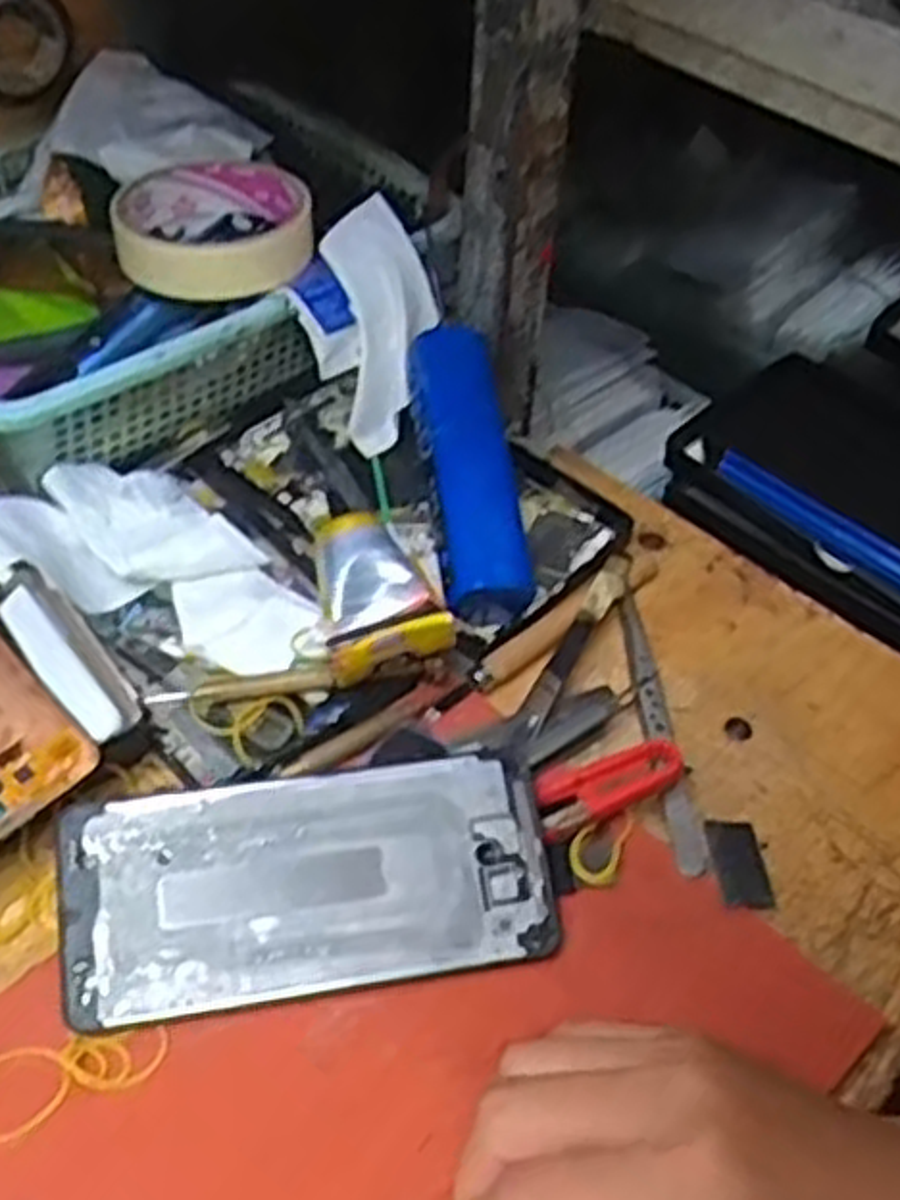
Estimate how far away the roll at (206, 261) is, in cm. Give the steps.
Opposite edges: (111, 231), (313, 231)
Real size ≈ 9.3 cm
Size in the image = 313 − 111 = 202 px
Focal length ≈ 1220 px
Distance from the camera = focal length × real size / size in the image = 1220 × 9.3 / 202 = 56.2 cm
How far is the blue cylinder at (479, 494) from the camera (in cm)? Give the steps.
Opposite edges: (443, 322), (498, 626)
Real size ≈ 13.2 cm
Size in the image = √((498 − 443)² + (626 − 322)²) = 309 px
Distance from the camera = focal length × real size / size in the image = 1220 × 13.2 / 309 = 52.1 cm
